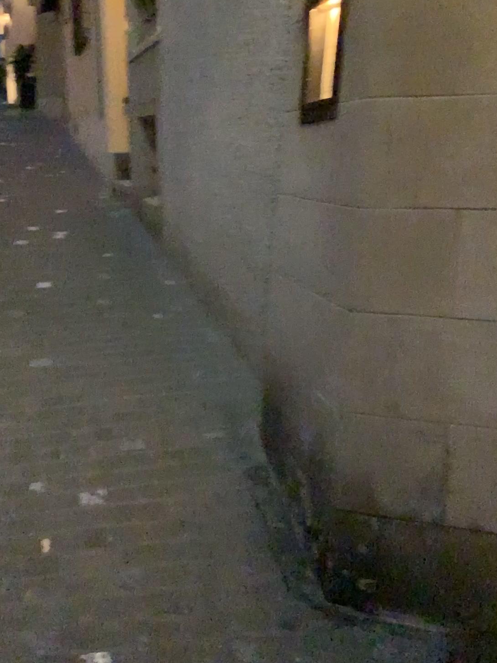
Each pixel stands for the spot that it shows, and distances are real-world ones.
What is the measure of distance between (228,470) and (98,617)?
0.87 m

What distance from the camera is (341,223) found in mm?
2101

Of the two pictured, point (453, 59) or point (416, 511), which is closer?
point (453, 59)

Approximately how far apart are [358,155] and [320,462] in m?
1.00

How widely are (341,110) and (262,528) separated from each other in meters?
1.41

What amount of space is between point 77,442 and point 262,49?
1.82 metres

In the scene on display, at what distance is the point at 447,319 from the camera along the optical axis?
6.66 ft

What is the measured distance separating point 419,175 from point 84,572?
154 centimetres

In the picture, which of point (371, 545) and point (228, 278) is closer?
point (371, 545)

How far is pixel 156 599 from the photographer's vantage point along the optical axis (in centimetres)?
218

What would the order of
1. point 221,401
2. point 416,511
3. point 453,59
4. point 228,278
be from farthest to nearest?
1. point 228,278
2. point 221,401
3. point 416,511
4. point 453,59

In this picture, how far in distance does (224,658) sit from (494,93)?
1664 mm

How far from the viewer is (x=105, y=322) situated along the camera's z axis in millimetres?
4194

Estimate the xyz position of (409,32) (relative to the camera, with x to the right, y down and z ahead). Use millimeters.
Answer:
(440, -818, 1950)

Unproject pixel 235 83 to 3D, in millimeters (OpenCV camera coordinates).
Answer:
(-64, -1185, 3426)

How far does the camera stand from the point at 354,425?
2154mm

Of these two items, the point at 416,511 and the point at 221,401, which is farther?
the point at 221,401

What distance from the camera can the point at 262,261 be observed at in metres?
3.16

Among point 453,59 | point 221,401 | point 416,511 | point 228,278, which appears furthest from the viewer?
point 228,278

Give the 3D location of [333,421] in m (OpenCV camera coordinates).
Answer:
(0.26, 0.27, 2.22)

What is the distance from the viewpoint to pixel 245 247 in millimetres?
3447

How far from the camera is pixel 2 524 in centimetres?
246

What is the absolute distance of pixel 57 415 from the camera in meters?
3.17
